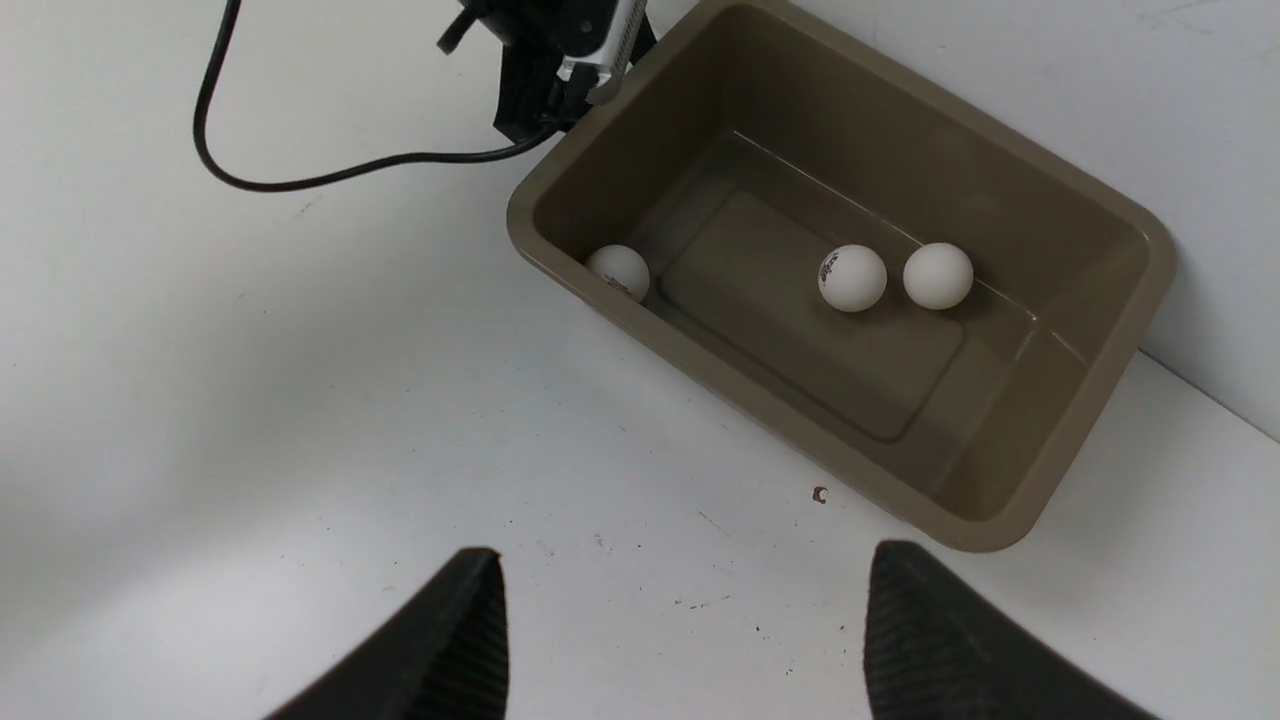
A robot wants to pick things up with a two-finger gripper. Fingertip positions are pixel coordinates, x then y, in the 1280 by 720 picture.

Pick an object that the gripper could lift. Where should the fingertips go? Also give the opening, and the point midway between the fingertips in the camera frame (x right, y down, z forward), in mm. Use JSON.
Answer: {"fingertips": [[801, 270], [891, 313]], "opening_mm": 61, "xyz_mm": [116, -53, 563]}

